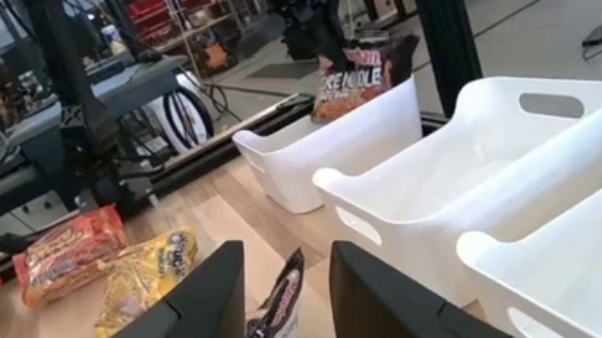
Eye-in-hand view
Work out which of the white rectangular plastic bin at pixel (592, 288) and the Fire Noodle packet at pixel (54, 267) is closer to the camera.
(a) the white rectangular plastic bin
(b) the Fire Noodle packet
(a) the white rectangular plastic bin
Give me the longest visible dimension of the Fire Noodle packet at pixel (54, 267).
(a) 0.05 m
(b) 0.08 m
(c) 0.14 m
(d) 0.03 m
(c) 0.14 m
